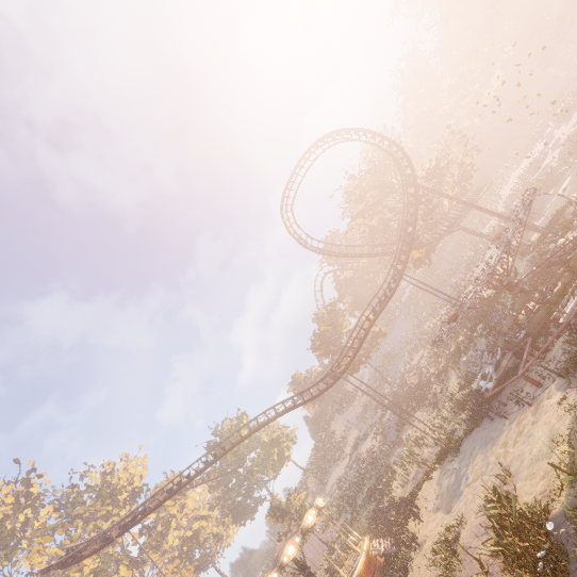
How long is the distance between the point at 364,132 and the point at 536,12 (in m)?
52.2

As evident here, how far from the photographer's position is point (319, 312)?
51812 millimetres

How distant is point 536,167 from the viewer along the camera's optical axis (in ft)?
154

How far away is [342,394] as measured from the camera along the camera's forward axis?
79.0m

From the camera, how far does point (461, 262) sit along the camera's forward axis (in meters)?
57.4

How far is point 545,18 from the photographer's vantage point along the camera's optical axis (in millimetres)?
56795

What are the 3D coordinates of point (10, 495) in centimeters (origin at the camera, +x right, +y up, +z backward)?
(-3987, -2962, -4700)

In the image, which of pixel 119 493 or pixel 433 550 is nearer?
pixel 433 550

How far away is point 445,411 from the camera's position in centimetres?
2948

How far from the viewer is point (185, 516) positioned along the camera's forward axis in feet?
174

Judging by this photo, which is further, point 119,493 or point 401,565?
point 119,493

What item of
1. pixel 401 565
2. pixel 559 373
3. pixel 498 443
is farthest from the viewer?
pixel 401 565

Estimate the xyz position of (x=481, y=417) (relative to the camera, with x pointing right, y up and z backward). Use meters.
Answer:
(10.75, -7.23, -19.64)

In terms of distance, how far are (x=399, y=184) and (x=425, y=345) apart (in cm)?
2351

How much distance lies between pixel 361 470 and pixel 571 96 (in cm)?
6071

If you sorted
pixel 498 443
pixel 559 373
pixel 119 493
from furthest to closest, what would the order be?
pixel 119 493, pixel 498 443, pixel 559 373

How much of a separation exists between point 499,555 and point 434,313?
48.1 meters

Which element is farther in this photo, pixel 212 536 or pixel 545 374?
pixel 212 536

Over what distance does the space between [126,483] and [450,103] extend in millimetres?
81926

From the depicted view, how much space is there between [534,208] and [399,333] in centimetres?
3392

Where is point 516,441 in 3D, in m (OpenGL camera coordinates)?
(9.03, -6.07, -14.03)

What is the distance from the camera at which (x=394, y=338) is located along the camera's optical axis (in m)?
70.3

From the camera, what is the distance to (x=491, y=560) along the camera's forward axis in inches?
415
